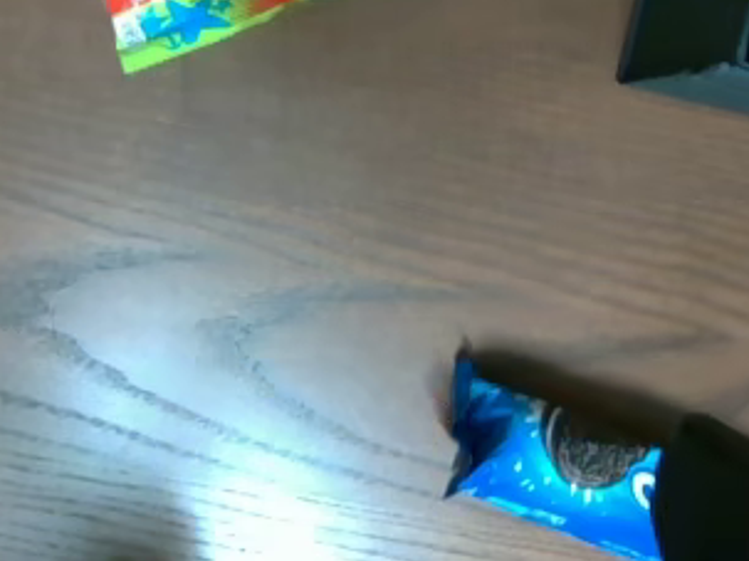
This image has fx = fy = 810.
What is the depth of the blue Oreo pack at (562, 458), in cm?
31.5
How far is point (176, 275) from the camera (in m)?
0.33
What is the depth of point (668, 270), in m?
0.34
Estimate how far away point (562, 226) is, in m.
0.34
